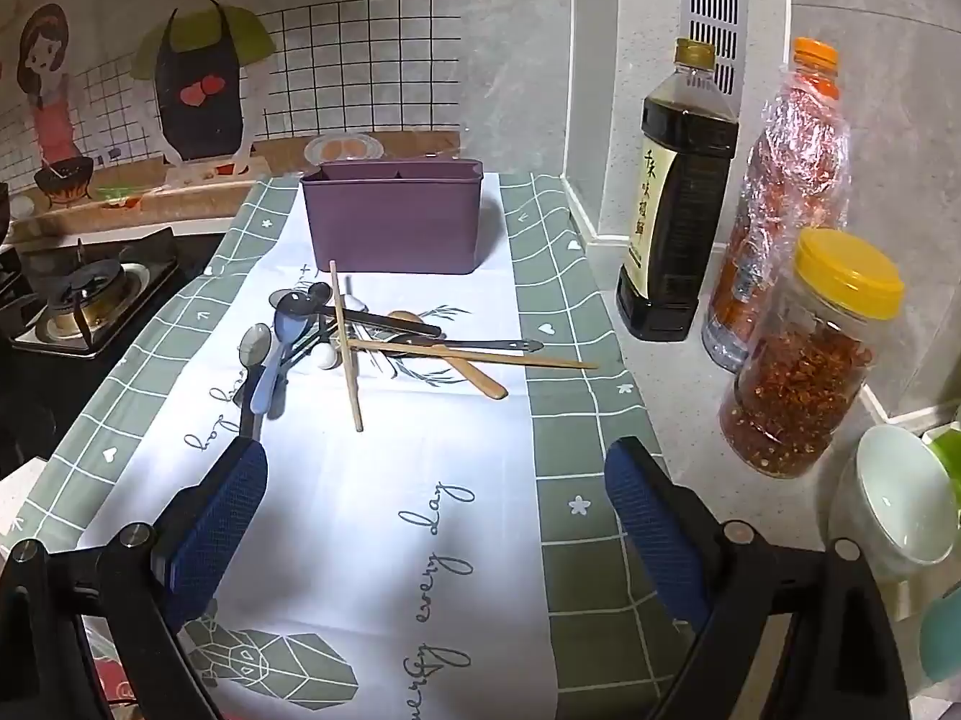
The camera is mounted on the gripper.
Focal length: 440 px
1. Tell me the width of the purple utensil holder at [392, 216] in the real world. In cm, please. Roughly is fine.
18cm wide.
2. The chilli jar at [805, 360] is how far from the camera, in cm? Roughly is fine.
Somewhere near 21cm.
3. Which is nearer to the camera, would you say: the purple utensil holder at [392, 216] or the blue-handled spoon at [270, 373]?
Looks like the blue-handled spoon.
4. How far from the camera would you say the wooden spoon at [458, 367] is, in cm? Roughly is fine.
Approximately 35cm.
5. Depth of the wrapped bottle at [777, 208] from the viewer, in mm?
246mm.
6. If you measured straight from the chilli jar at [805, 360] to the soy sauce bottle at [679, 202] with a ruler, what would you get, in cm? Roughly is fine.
Estimated: 15cm.
